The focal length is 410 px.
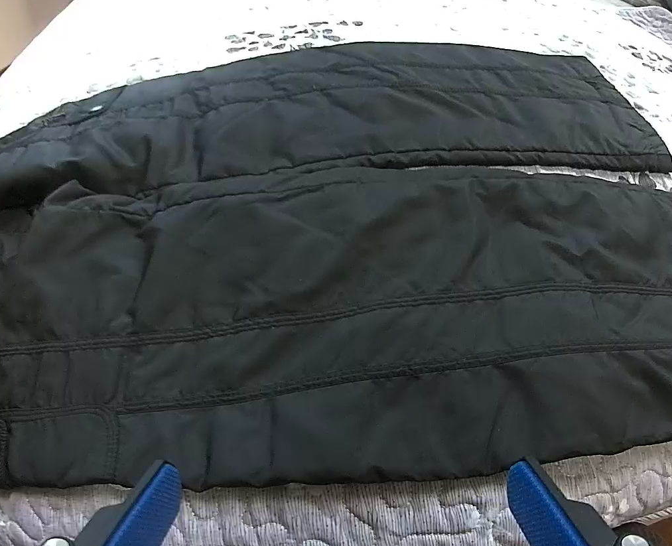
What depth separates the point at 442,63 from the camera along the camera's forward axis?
358mm

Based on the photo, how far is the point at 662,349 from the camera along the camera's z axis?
194 millimetres

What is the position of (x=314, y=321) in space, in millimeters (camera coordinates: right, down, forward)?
(-12, 27, 225)

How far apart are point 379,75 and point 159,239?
235 millimetres

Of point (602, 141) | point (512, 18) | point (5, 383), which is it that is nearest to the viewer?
point (5, 383)

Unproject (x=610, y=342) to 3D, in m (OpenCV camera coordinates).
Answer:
(0.163, 0.035, 0.201)

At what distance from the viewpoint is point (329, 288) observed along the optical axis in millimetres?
234

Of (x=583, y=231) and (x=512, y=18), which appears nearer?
(x=583, y=231)

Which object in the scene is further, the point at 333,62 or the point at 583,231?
the point at 333,62

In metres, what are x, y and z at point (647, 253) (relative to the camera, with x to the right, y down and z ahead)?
(0.226, -0.025, 0.236)

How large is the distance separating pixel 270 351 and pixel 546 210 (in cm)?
20.4

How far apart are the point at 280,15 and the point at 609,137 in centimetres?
48.4

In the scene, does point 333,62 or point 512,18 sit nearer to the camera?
point 333,62

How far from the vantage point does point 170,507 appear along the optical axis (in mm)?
97

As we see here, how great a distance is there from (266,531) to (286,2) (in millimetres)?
720

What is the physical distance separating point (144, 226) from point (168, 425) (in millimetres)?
141

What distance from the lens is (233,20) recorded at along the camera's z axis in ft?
1.78

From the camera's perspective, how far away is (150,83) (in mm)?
388

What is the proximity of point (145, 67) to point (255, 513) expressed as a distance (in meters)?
0.54

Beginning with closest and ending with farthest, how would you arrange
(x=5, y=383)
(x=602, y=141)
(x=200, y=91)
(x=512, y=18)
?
(x=5, y=383) → (x=602, y=141) → (x=200, y=91) → (x=512, y=18)

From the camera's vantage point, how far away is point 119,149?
297 millimetres

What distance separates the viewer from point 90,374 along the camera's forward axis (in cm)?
21.0

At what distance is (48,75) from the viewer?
533mm
